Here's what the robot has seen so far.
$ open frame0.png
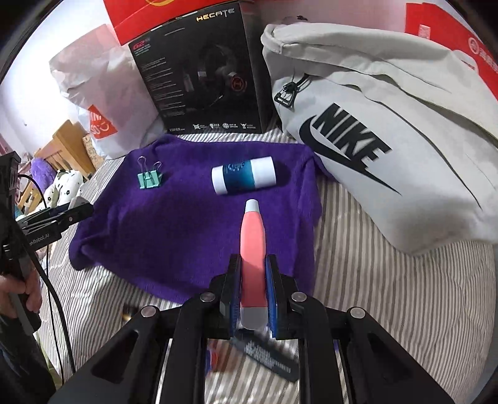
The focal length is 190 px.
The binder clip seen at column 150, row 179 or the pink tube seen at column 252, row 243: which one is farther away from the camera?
The binder clip
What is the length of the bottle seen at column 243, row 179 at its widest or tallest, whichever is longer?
Approx. 0.076 metres
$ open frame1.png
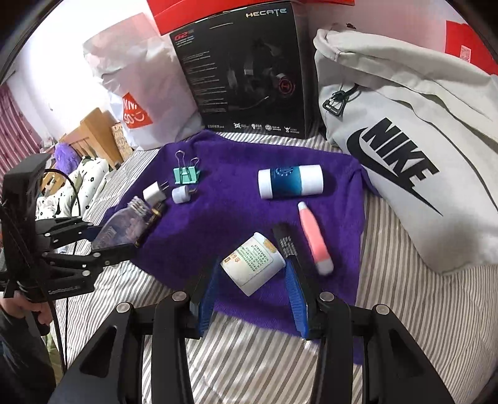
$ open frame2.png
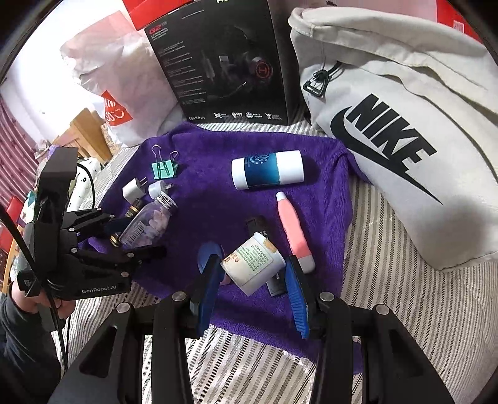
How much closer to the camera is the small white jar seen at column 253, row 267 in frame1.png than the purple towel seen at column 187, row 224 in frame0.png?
0.126 metres
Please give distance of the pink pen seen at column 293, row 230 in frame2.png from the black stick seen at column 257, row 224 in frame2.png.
Approx. 0.035 metres
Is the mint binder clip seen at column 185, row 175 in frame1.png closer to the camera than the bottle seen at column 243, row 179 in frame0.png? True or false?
False
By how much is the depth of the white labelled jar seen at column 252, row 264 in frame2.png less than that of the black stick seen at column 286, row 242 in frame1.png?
0.086 metres
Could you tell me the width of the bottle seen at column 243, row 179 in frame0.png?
Approx. 0.036 metres
